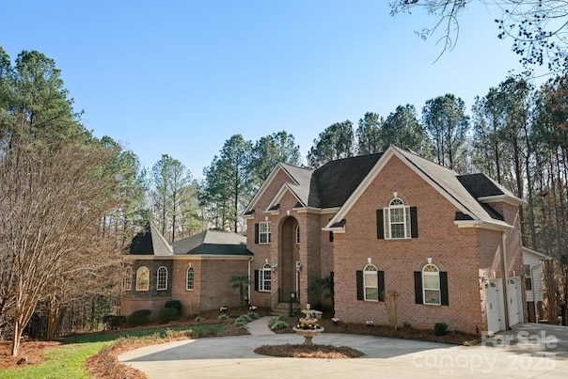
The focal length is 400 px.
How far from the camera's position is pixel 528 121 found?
3056cm

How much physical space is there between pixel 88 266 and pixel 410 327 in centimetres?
1478

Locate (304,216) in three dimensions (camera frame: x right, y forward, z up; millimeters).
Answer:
(1219, 24352, -1647)

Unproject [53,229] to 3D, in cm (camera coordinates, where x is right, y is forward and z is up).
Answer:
(-837, 1445, -146)

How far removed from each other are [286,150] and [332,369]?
1413 inches

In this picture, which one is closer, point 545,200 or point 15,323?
point 15,323

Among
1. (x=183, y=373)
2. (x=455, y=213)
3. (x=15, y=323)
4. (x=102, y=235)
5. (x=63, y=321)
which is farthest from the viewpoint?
(x=63, y=321)

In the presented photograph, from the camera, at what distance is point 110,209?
2240 centimetres

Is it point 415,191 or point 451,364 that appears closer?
point 451,364

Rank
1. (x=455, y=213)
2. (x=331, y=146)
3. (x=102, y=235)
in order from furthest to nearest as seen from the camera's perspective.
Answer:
1. (x=331, y=146)
2. (x=102, y=235)
3. (x=455, y=213)

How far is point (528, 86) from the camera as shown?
23.2 ft

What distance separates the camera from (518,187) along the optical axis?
3220cm

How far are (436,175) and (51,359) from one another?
17169 mm

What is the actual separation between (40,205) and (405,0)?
13776 mm

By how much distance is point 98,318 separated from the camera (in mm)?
32045

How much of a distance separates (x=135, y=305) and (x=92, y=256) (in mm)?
7934

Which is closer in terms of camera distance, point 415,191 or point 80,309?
point 415,191

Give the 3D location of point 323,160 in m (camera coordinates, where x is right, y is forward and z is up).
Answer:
(4.44, 44.83, 3.25)

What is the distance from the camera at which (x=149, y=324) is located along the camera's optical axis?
25631 mm

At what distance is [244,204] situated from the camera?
45108 millimetres

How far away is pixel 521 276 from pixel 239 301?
17.3 metres

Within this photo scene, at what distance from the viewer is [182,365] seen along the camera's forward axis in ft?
37.2

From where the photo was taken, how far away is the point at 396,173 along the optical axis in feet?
61.8
